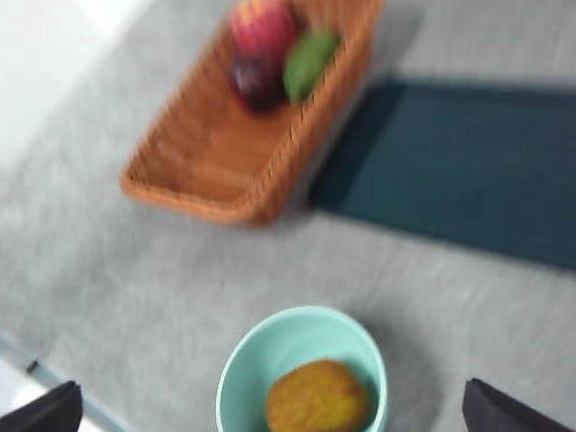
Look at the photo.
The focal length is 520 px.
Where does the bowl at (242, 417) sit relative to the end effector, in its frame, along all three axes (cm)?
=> 2.2 cm left, then 15.6 cm down, then 20.0 cm forward.
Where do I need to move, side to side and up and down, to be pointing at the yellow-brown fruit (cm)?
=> 2.9 cm right, then 13.0 cm down.
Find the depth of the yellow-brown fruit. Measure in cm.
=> Approximately 33.8 cm.
